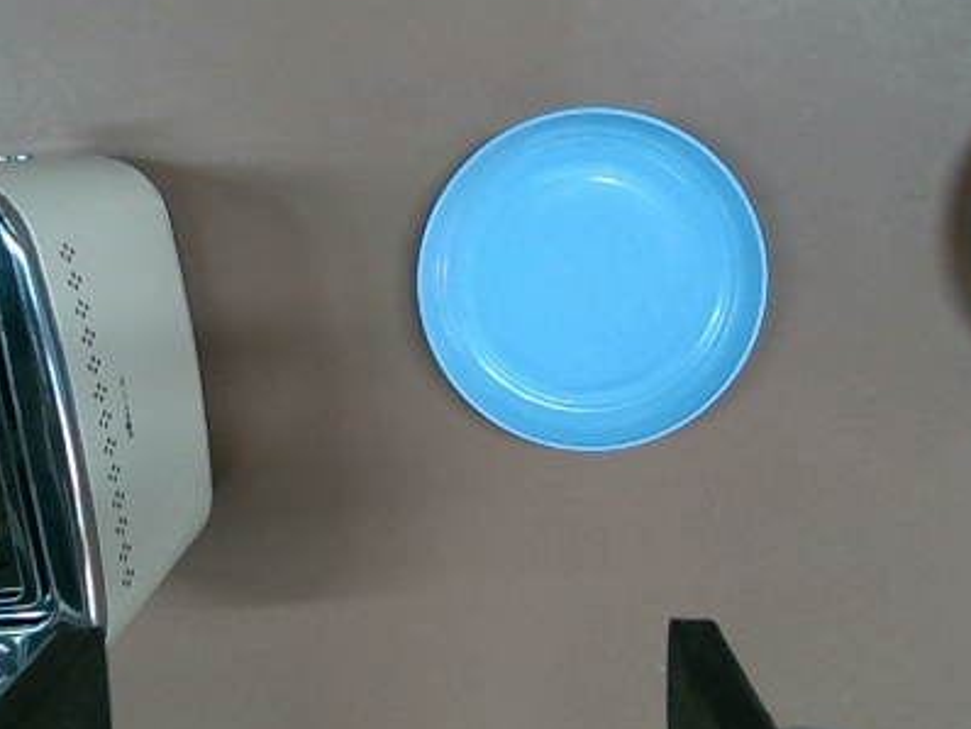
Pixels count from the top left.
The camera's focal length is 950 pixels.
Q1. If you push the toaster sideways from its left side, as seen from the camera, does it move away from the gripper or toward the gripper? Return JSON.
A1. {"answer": "toward the gripper"}

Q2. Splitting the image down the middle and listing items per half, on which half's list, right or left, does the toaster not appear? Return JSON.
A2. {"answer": "right"}

